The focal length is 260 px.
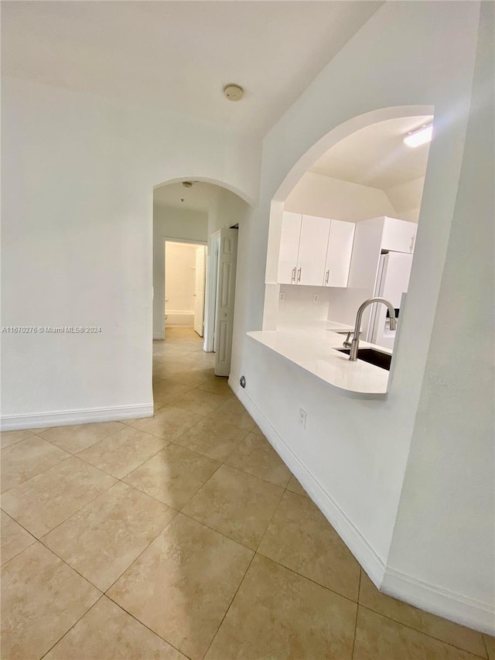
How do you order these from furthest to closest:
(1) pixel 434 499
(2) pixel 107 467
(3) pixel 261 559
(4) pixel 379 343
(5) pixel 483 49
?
(4) pixel 379 343, (2) pixel 107 467, (3) pixel 261 559, (1) pixel 434 499, (5) pixel 483 49

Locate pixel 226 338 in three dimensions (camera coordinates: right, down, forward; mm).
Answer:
(-323, 129, 4008)

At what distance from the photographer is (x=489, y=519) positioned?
109 cm

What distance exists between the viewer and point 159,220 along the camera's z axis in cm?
558

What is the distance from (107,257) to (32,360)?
1126 millimetres

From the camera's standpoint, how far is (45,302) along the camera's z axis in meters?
2.29

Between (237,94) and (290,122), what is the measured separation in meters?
0.46

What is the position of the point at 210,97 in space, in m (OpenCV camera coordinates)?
(-0.29, -1.83, 2.08)

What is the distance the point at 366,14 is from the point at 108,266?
239 centimetres

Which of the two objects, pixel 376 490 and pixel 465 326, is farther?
pixel 376 490

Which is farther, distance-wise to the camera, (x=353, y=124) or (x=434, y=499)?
(x=353, y=124)

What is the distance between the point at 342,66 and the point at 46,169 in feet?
7.47

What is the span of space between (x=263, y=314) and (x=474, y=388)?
1.78 m

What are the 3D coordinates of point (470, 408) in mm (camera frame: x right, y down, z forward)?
(893, 313, 1057)

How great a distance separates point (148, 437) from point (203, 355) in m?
2.77

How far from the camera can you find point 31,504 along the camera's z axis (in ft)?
5.38

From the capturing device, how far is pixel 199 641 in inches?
41.7

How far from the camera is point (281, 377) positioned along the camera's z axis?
2332mm

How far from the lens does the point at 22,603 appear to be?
1.14 m

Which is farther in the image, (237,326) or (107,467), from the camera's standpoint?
(237,326)

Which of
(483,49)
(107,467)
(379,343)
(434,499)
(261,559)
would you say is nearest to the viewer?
(483,49)

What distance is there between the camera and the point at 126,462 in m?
2.07

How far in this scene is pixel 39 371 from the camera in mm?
2363
